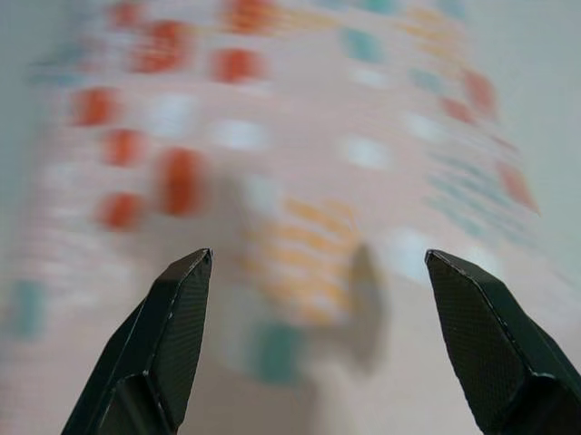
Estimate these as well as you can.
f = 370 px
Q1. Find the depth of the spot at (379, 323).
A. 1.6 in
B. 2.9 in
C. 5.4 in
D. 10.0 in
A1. C

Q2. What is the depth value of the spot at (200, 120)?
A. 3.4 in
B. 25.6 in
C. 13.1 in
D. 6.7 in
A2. D

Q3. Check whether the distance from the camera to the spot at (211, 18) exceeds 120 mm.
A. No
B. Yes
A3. B

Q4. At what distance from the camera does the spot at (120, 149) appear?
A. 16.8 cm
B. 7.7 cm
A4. A

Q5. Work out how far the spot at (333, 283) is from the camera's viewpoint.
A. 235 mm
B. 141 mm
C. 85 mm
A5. B

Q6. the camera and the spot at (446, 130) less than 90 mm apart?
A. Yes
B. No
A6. B

